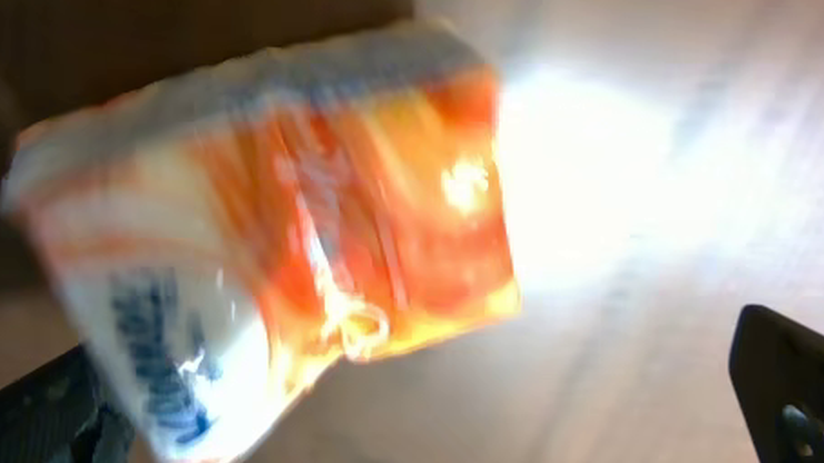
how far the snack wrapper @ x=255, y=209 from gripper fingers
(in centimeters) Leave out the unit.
4.0

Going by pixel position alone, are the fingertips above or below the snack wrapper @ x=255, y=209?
below

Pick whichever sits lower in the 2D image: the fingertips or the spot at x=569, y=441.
the spot at x=569, y=441

